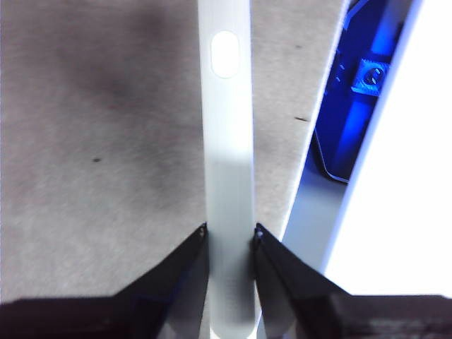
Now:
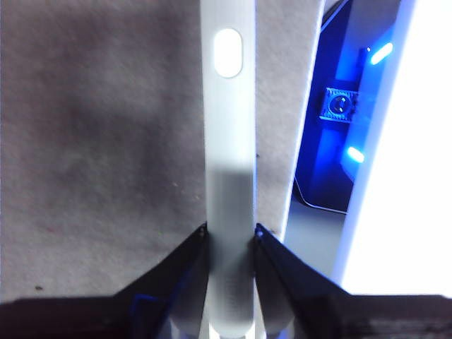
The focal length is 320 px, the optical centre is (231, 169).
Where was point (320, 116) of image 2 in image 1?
[352, 87]
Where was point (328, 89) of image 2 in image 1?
[362, 60]
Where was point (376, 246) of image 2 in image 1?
[397, 136]
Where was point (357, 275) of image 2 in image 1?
[376, 163]
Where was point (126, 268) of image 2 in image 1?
[171, 144]
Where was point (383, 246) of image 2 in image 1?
[404, 137]
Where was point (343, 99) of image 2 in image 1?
[378, 71]
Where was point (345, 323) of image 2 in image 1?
on the gripper
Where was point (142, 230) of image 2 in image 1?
[187, 110]
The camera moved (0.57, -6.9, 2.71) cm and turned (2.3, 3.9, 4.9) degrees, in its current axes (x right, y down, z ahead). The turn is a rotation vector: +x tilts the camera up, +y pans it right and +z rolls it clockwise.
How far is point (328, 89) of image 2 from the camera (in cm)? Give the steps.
Match in image 1: (362, 60)
Lens distortion: small
Corrected for the turn = (362, 60) rotated by (-2.3, -3.9, -4.9) degrees = (327, 67)
Disparity in y = 67 − 89 = -22 px
Pixels from centre = 67 − 169 = -102 px
Depth = (focal length × move down − pixels from centre × move ahead) / disparity = (320 × (-6.9) − (-102) × 2.71) / (-22) = (-2208 − (-276.42)) / (-22) = -1931.58 / (-22) = 87.8 cm
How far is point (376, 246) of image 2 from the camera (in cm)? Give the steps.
Match in image 1: (397, 136)
Lens distortion: small
Corrected for the turn = (397, 136) rotated by (-2.3, -3.9, -4.9) degrees = (367, 137)
Disparity in y = 137 − 246 = -109 px
Pixels from centre = 137 − 169 = -32 px
Depth = (focal length × move down − pixels from centre × move ahead) / disparity = (320 × (-6.9) − (-32) × 2.71) / (-109) = (-2208 − (-86.72)) / (-109) = -2121.28 / (-109) = 19.5 cm
